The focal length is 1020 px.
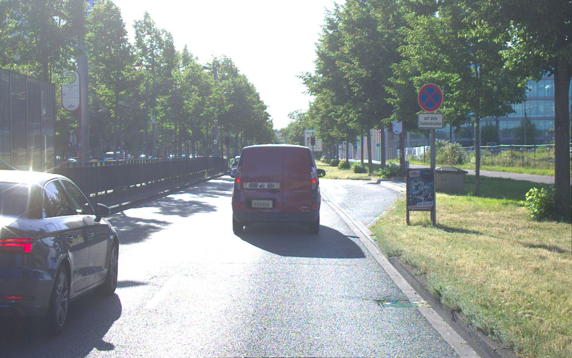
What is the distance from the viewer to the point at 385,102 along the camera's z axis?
172ft

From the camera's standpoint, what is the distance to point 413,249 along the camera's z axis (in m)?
14.8

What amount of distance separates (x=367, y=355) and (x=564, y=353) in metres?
1.65

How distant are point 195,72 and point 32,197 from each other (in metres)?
44.8

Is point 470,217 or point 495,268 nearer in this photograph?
point 495,268

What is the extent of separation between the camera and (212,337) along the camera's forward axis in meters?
9.02

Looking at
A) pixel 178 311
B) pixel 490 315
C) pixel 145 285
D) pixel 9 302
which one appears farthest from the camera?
pixel 145 285

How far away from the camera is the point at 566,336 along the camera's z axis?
782cm

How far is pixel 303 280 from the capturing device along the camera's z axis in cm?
1288

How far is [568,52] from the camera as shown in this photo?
22491 mm

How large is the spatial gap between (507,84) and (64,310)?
2509 centimetres

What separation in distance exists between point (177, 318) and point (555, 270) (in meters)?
5.04

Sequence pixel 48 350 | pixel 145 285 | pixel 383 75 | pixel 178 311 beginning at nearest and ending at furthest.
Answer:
pixel 48 350 → pixel 178 311 → pixel 145 285 → pixel 383 75

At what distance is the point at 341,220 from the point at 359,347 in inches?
611

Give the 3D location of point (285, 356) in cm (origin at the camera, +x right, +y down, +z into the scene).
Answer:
(1, 142, 810)

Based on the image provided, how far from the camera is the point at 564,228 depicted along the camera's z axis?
2056 centimetres

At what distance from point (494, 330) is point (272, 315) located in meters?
2.68

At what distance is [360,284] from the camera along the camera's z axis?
1269 centimetres

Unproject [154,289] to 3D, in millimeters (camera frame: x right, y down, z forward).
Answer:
(-1508, 1317, 11880)

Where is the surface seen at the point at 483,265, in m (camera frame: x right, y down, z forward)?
(2.46, 1.10, 12.63)

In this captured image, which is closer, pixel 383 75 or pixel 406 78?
pixel 406 78

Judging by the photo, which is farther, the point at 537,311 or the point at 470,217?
the point at 470,217

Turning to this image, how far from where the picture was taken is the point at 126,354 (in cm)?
800
